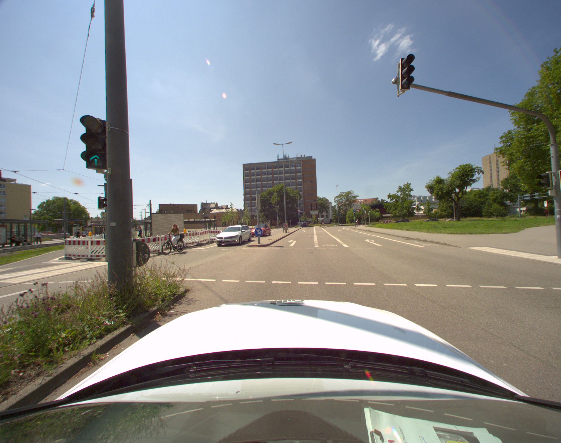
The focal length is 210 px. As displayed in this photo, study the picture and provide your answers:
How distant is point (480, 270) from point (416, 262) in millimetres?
1711

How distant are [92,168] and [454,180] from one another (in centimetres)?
5049

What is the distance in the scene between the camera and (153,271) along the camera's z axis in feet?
14.5

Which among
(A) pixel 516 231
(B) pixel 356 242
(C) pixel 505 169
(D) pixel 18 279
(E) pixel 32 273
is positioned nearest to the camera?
(D) pixel 18 279

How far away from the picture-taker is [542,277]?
17.7ft

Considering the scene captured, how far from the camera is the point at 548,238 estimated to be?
1211 cm

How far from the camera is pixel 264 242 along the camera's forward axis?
15142mm

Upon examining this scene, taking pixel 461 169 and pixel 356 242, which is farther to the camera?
pixel 461 169

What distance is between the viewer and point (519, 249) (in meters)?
9.68

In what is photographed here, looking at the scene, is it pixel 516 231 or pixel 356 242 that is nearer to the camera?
pixel 356 242

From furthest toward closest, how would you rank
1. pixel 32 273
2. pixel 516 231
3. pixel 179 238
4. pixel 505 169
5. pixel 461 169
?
pixel 461 169 > pixel 505 169 > pixel 516 231 > pixel 179 238 > pixel 32 273

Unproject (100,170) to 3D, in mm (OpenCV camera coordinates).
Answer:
(-3101, -836, 3540)

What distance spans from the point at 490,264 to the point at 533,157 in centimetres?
2695

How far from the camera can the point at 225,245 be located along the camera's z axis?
52.0 ft

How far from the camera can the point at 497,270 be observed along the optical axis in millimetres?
6166

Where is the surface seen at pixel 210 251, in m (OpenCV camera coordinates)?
(-4.36, 1.84, 12.43)

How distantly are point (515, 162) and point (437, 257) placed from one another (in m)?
27.3

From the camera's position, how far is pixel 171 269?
14.6 ft

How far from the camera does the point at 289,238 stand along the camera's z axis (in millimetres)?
20744

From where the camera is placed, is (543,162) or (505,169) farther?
(505,169)

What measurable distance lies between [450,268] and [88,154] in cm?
928

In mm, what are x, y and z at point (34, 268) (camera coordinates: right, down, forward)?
(-10841, 2072, 9099)

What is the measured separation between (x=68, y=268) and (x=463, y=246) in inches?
744
